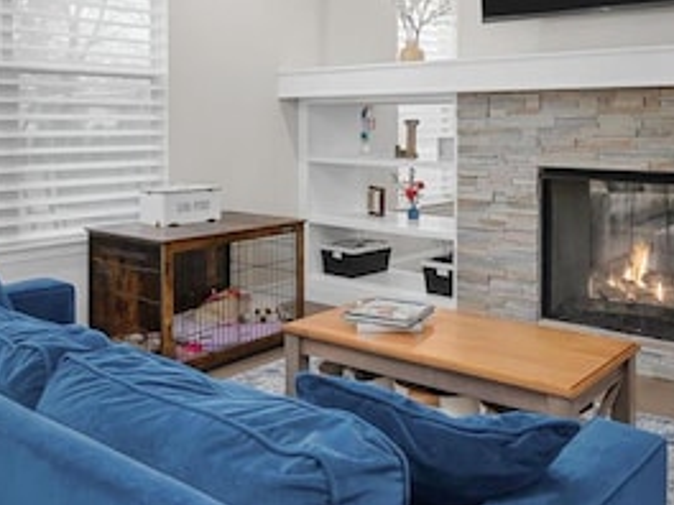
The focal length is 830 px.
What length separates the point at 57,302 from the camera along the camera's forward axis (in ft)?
10.5

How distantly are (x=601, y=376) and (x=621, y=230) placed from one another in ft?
5.58

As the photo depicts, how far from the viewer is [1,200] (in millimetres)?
3703

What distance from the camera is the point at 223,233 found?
153 inches

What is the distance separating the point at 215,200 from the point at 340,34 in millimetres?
1625

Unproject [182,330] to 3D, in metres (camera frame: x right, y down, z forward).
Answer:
(-0.72, 0.35, 3.93)

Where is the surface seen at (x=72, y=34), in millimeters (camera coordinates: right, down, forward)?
(-1269, -1052, 3873)

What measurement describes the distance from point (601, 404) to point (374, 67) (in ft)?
7.71

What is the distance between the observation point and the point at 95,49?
3976 mm

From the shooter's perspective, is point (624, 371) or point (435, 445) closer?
point (435, 445)

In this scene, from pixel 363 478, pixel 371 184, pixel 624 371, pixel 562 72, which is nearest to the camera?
pixel 363 478

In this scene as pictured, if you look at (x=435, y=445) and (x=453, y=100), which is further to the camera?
(x=453, y=100)

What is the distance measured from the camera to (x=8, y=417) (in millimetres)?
1223

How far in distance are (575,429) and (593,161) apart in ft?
8.71

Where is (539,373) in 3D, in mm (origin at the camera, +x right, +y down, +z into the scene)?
(566, 328, 2370)

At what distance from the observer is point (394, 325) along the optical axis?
9.02 feet

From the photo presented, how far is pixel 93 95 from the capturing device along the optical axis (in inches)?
158

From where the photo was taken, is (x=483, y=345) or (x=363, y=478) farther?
(x=483, y=345)

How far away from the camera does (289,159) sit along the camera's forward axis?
16.6ft

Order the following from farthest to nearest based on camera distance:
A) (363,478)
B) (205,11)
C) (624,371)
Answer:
(205,11) > (624,371) > (363,478)

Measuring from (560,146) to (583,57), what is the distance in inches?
17.8

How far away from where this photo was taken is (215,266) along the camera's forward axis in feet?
14.5

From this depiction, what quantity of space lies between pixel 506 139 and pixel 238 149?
61.2 inches
